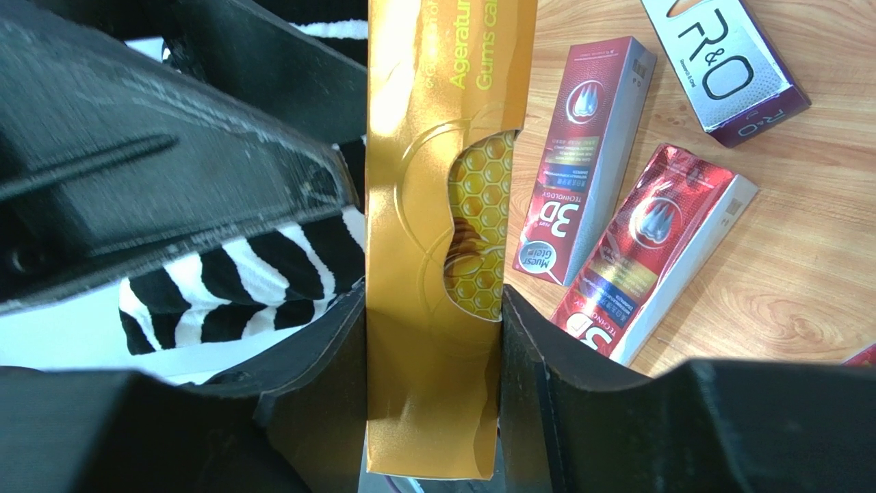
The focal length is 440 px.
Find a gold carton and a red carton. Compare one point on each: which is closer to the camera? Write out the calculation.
Gold carton: pixel (432, 257), depth ≈ 11.8 cm
Red carton: pixel (582, 154), depth ≈ 34.5 cm
Compare the depths: 11.8 < 34.5
Closer: gold carton
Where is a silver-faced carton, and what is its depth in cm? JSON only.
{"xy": [725, 61], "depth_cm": 27.2}
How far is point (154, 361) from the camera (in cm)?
54.1
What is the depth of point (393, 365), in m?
0.125
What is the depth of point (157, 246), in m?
0.099
